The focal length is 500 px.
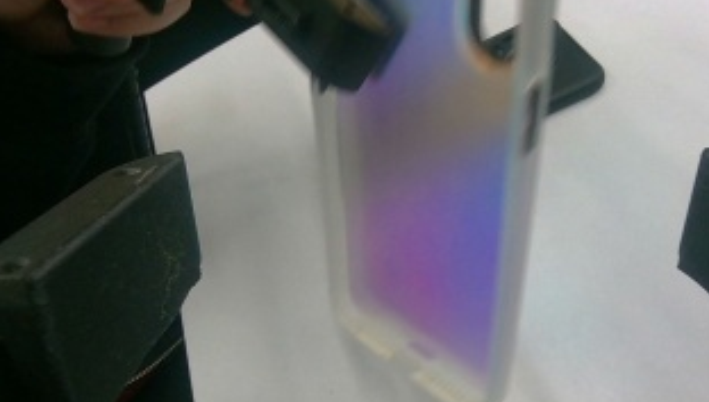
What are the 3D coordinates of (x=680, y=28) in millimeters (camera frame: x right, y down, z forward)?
(202, -107, 281)

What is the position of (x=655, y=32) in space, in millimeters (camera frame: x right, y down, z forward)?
(189, -105, 287)

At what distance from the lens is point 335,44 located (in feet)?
0.41

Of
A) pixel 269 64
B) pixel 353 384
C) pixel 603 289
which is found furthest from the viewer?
pixel 269 64

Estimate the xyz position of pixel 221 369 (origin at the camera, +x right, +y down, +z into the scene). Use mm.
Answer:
(-69, 88, 271)

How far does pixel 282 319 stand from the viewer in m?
0.27

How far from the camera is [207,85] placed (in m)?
0.45

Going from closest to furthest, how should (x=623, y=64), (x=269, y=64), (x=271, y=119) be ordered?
(x=623, y=64) → (x=271, y=119) → (x=269, y=64)

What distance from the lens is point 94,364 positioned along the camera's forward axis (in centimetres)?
6.5

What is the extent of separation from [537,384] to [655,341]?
51 mm

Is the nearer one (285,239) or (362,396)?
(362,396)

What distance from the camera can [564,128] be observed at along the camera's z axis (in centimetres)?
27.2

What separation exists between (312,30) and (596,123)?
20.3cm

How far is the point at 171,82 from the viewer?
477mm

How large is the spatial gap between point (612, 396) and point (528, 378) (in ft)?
0.11

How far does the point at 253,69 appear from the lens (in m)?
0.44

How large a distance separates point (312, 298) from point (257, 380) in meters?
0.05

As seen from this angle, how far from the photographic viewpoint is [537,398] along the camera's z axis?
0.20 metres

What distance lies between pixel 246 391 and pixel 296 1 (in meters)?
0.20

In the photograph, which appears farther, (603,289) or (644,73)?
(644,73)

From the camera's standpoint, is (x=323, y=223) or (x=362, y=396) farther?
(x=323, y=223)

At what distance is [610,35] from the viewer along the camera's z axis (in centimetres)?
30.1

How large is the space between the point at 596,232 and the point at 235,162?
0.25 meters
